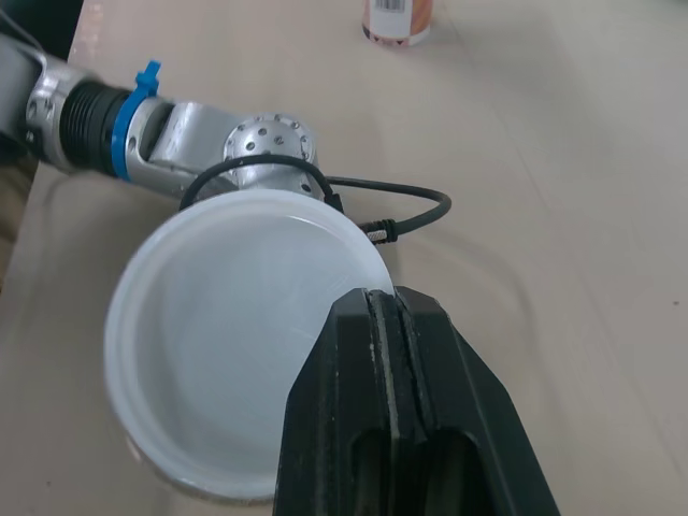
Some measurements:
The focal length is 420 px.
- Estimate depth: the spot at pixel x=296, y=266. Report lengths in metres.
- ~0.112m
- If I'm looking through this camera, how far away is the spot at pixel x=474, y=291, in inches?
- ~10.6in
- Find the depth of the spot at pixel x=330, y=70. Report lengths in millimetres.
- ~389mm
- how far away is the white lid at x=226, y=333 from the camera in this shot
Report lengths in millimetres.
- ~105mm
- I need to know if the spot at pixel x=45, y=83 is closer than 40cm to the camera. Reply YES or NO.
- YES
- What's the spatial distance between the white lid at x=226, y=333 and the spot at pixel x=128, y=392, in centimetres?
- ~2.6cm
